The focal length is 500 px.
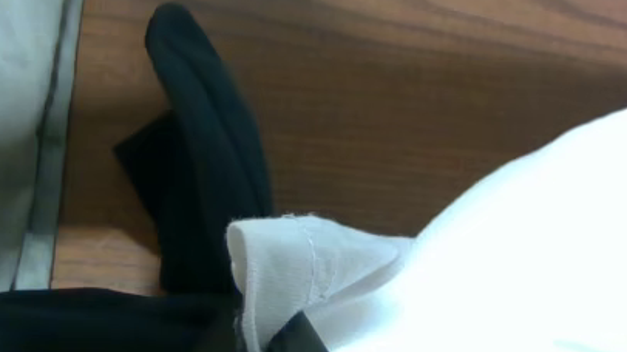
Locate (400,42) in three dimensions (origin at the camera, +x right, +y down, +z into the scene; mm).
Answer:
(51, -79, 298)

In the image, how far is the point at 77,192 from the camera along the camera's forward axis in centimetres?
25.0

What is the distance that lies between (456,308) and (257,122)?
0.468 feet

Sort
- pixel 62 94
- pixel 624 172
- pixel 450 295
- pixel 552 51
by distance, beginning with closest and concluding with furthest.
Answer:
pixel 62 94, pixel 450 295, pixel 624 172, pixel 552 51

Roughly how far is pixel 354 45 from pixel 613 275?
0.19 m

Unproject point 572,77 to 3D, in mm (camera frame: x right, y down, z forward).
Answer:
(158, -61, 321)

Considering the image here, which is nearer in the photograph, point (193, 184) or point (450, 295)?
point (193, 184)

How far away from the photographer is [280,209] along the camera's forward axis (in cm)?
27.4

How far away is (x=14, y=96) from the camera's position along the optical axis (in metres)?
0.23

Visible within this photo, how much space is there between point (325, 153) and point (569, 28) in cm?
17.8

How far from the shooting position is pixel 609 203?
29.0 cm

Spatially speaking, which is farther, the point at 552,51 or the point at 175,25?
the point at 552,51

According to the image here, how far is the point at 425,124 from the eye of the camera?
0.975 feet

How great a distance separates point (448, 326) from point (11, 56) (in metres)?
0.26

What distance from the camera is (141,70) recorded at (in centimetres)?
26.3

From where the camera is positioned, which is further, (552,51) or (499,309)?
(552,51)

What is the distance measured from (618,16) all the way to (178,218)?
0.990ft

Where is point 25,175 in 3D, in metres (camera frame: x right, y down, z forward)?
(-0.140, 0.000, 0.231)

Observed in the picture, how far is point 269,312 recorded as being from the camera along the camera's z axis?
0.08 meters

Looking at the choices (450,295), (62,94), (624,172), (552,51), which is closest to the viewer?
(62,94)

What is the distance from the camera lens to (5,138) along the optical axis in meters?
0.23

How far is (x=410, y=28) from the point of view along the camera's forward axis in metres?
0.30

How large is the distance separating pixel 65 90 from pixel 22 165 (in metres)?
0.04
